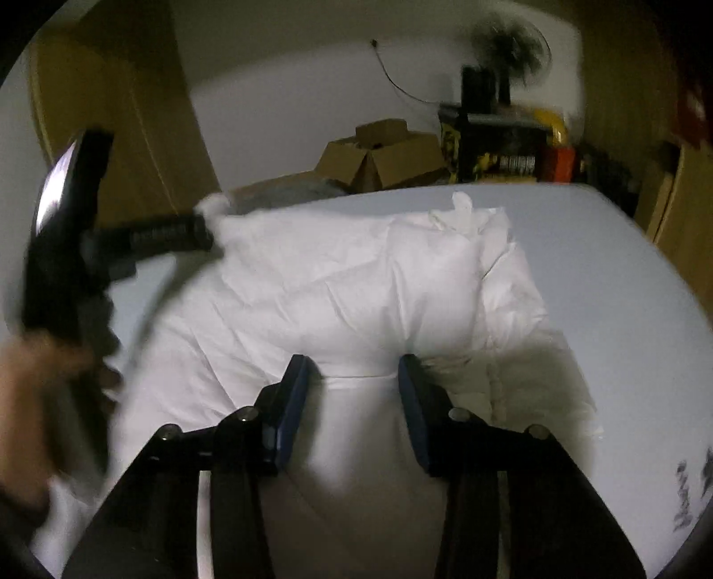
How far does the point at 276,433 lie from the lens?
0.233ft

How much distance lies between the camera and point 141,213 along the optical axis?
2.838 ft

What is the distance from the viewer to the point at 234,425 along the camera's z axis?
69mm

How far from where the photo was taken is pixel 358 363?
126 millimetres

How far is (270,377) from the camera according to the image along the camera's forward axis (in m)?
0.130

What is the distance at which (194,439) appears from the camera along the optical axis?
0.213ft

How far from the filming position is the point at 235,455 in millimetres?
58

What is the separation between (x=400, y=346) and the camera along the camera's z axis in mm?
126

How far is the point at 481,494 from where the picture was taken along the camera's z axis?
48 mm

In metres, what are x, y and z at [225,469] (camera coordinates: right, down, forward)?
(-0.034, 0.042, 0.053)
